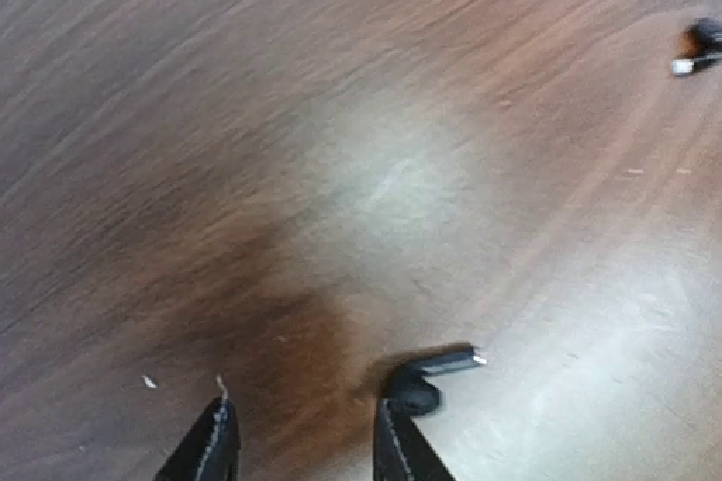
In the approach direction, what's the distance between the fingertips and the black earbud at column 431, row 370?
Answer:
~1.2in.
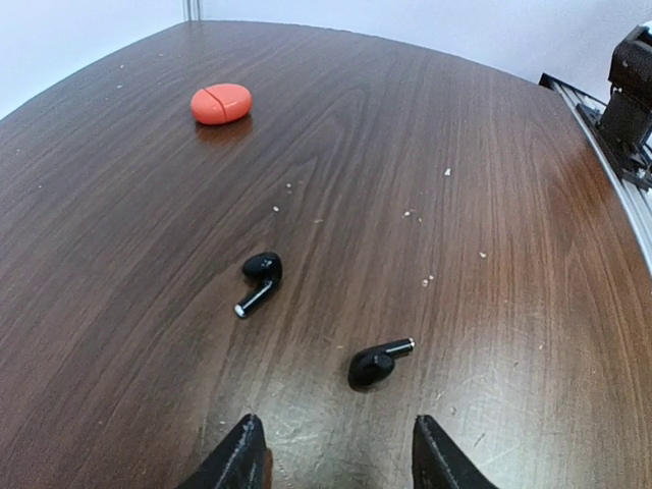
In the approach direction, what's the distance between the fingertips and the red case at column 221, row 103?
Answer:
~7.7in.
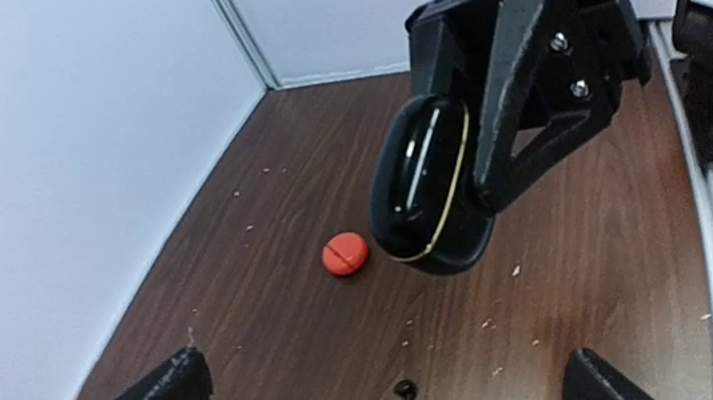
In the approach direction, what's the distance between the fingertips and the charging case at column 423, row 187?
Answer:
~1.7in.
